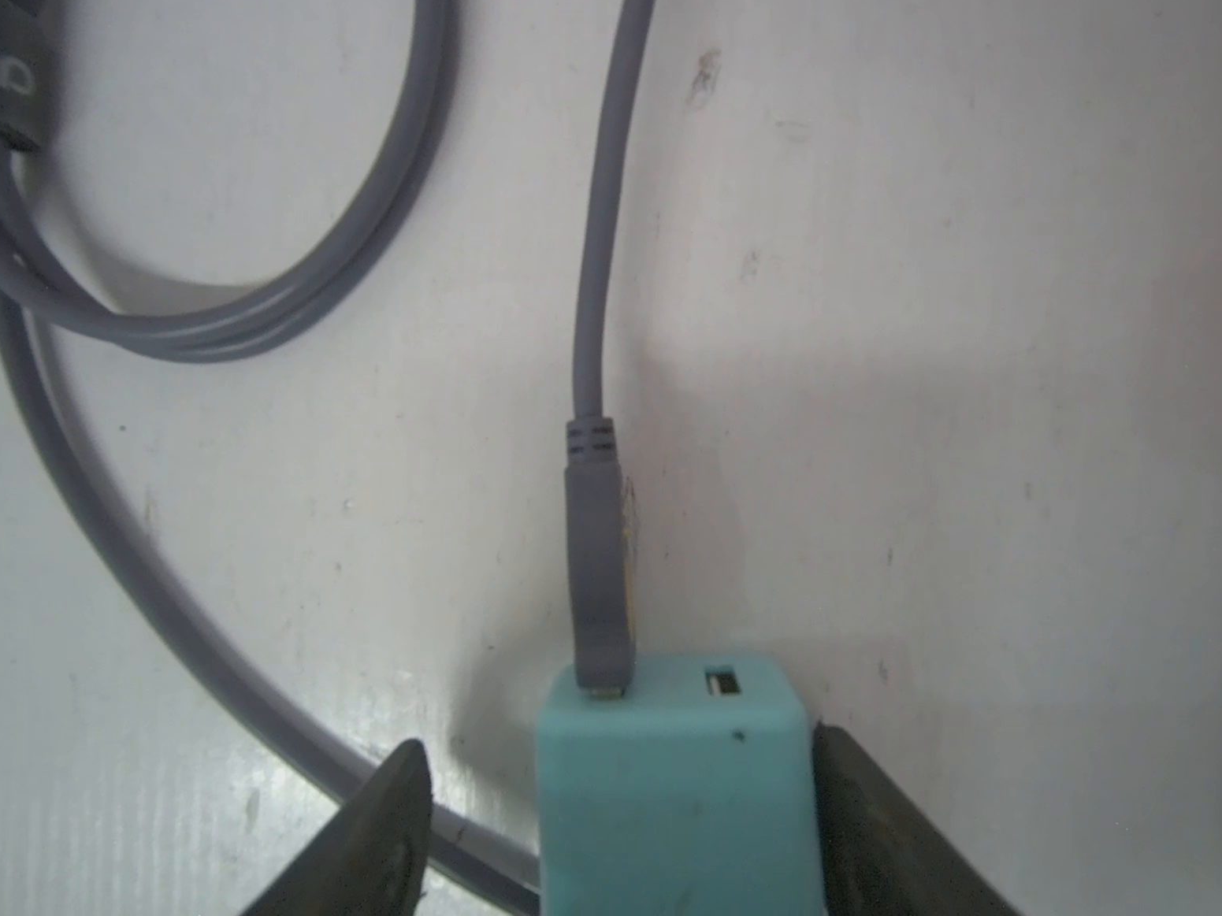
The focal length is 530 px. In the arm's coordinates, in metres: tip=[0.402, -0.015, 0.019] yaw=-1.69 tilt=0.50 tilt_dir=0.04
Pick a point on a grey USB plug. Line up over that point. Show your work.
Grey USB plug: at (595, 543)
Going straight down, the gripper lands at: (604, 766)
Error right in the picture: about -0.002 m
Error up in the picture: about 0.038 m
Picture right, in the arm's axes = (cos(yaw), sin(yaw)) = (cos(-1.69), sin(-1.69)) = (-0.119, -0.993)
Picture up, in the arm's axes = (-sin(yaw), cos(yaw)) = (0.993, -0.119)
Move = error right * picture right + error up * picture up = -0.002 * (-0.119, -0.993) + 0.038 * (0.993, -0.119) = (0.038, -0.003) m
Goal = tip + move = (0.402, -0.015) + (0.038, -0.003) = (0.440, -0.018) m
Length of the move = sqrt(0.038^2 + (-0.003)^2) = 0.038 m
Already lined up (within 0.02 m)? 0.038 >= 0.02, so no
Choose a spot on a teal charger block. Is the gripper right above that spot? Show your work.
Teal charger block: at (674, 807)
Going straight down, the gripper lands at: (604, 766)
Error right in the picture: about 0.009 m
Error up in the picture: about 0.005 m (as if seen from straight overhead; perspective puts the point's pixel below the landing spot)
Picture right, in the arm's axes = (cos(yaw), sin(yaw)) = (cos(-1.69), sin(-1.69)) = (-0.119, -0.993)
Picture up, in the arm's axes = (-sin(yaw), cos(yaw)) = (0.993, -0.119)
Move = error right * picture right + error up * picture up = 0.009 * (-0.119, -0.993) + 0.005 * (0.993, -0.119) = (0.004, -0.010) m
Goal = tip + move = (0.402, -0.015) + (0.004, -0.010) = (0.406, -0.025) m
Length of the move = sqrt(0.004^2 + (-0.010)^2) = 0.011 m
Lined up (within 0.02 m)? 0.011 < 0.02, so yes
